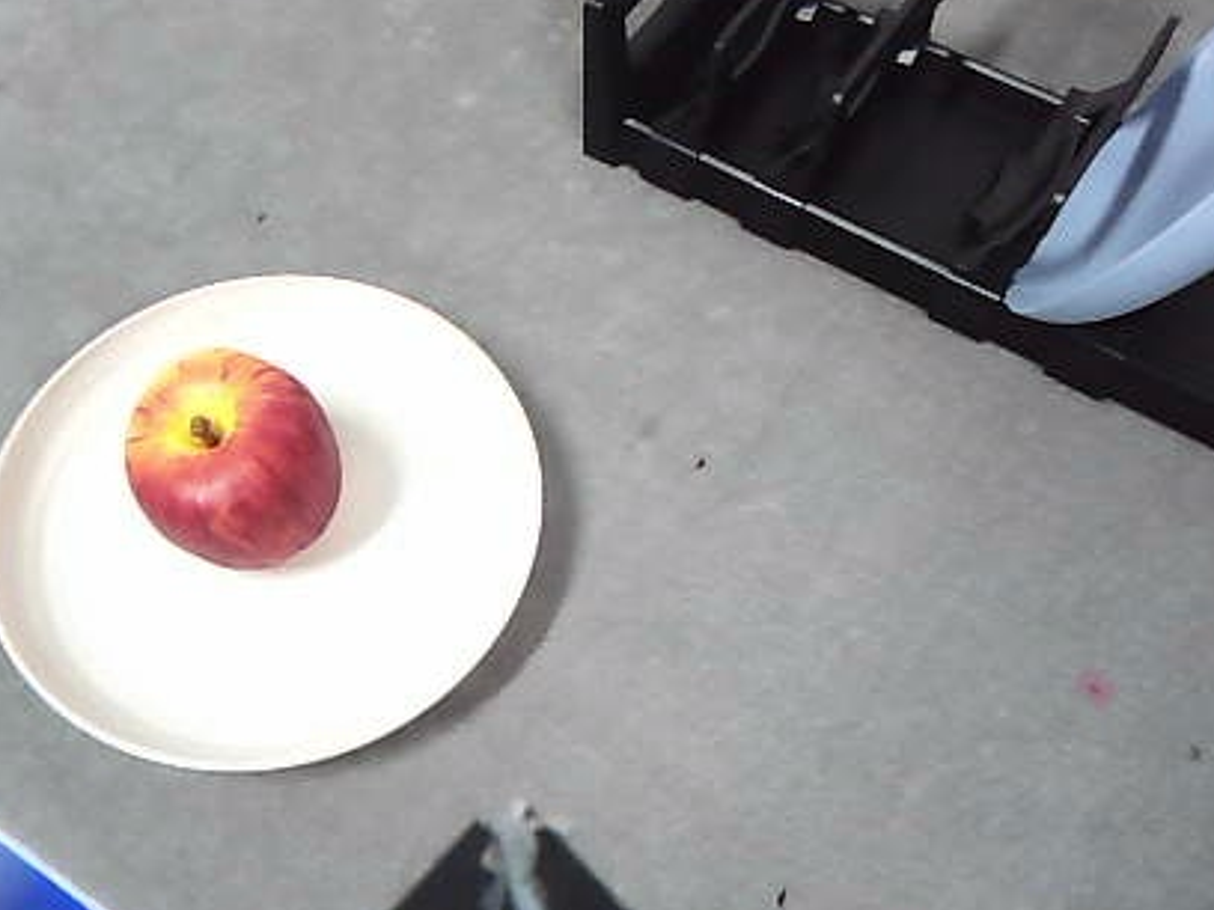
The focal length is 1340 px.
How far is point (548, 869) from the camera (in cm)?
11.7
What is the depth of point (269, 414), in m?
0.442
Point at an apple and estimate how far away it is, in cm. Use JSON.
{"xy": [233, 456], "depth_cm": 43.6}
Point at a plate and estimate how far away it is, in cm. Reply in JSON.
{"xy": [191, 664], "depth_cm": 46.9}
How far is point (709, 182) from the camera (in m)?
0.543
